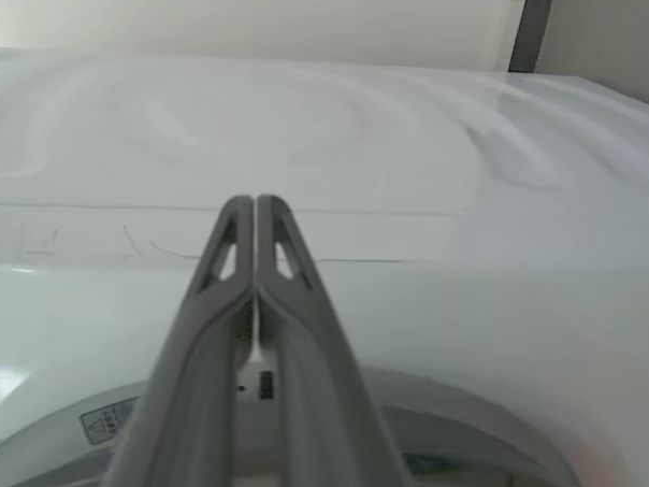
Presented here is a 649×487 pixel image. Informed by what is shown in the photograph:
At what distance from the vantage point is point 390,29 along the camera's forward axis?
786mm

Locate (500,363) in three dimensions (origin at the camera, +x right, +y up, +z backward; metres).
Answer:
(0.096, -0.065, -0.319)

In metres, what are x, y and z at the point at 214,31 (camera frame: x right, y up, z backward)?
(-0.162, 0.314, -0.738)

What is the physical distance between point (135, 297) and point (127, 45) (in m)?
0.602

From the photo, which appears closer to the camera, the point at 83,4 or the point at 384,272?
the point at 384,272

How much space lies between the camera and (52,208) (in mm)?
272

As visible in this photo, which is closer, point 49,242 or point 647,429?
point 49,242

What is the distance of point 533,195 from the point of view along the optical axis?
1.228 ft

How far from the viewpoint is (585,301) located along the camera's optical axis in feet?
1.009

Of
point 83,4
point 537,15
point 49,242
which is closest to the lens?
point 49,242

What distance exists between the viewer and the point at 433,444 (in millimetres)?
264

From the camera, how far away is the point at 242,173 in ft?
1.126

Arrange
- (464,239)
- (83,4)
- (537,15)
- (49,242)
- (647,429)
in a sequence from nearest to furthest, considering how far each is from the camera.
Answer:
1. (49,242)
2. (464,239)
3. (647,429)
4. (83,4)
5. (537,15)

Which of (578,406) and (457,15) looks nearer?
(578,406)

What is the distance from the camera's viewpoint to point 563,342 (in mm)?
320

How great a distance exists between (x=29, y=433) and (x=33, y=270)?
106 mm

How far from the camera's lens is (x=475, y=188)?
0.372 m

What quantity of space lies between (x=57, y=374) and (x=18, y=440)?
0.171ft

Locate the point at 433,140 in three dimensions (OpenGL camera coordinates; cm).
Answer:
(9.1, 8.9, -46.0)

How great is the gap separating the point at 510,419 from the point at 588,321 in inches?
2.87

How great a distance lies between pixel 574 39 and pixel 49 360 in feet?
2.709

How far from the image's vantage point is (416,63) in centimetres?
81.9

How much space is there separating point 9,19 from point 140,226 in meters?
0.624
